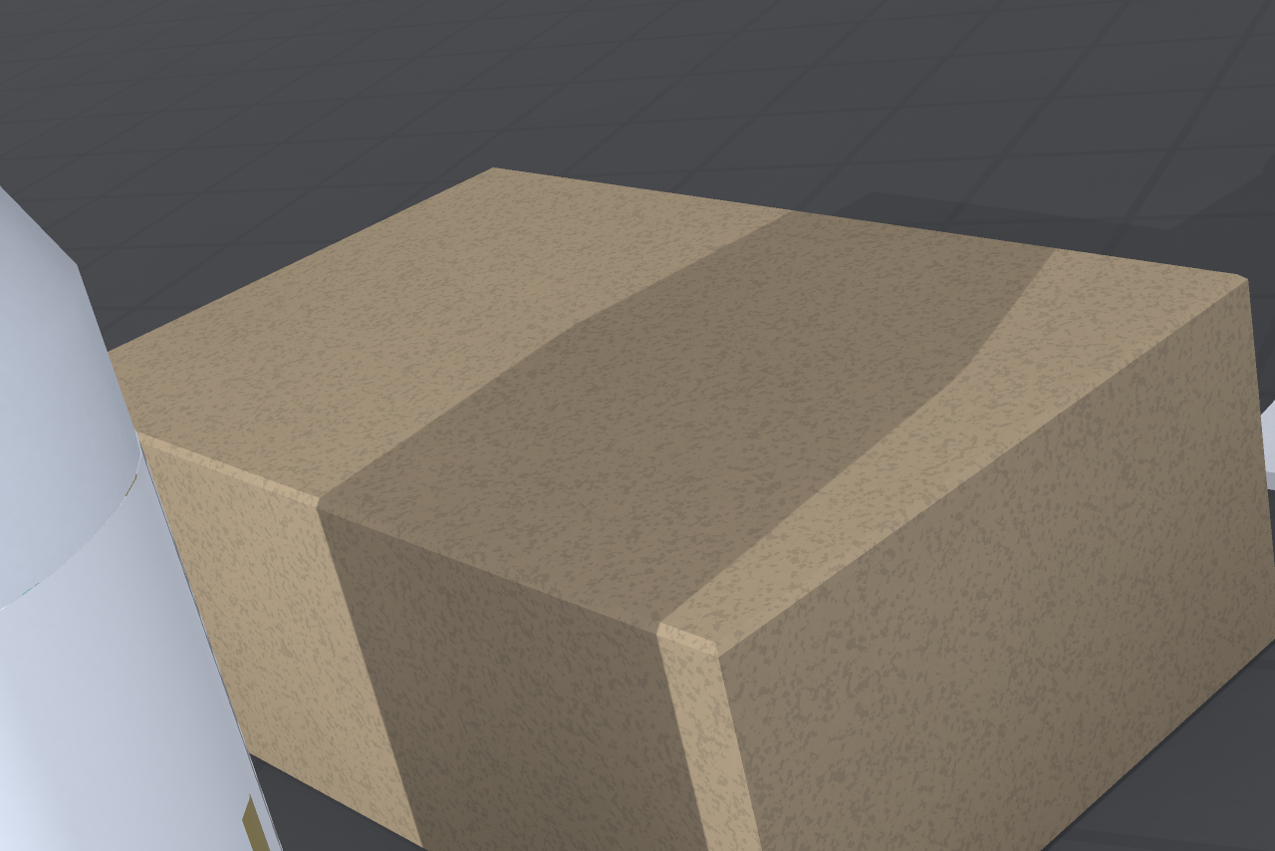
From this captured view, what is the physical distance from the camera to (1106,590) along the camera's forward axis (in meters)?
0.22

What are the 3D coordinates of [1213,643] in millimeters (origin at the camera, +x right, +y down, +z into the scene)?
(65, 25, 233)

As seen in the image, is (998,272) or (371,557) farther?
(998,272)

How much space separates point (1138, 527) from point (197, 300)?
26.8 centimetres

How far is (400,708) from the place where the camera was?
22.8 cm

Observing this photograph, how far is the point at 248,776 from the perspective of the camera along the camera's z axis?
6.31 inches

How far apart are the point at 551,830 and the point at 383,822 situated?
3.8 cm

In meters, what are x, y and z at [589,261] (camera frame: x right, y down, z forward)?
(-0.006, -0.022, 0.271)

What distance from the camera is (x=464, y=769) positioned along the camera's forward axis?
0.733ft

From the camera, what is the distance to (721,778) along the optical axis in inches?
7.31

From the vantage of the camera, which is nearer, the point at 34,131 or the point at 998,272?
the point at 998,272

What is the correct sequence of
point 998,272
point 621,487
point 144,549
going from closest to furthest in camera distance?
point 144,549 < point 621,487 < point 998,272

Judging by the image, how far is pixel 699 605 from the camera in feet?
0.60

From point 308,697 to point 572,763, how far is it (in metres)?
0.05

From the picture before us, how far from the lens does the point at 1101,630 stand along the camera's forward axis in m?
0.22

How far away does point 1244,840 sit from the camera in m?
0.21

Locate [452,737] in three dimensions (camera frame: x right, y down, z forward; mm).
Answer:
(-20, 34, 222)

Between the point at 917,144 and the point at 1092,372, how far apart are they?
228 millimetres

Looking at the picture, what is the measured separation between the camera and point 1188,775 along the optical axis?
0.736 ft

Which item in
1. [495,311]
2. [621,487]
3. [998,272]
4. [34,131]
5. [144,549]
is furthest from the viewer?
[34,131]

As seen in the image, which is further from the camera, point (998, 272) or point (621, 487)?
point (998, 272)

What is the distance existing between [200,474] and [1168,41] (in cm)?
29.1

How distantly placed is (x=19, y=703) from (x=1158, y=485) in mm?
129
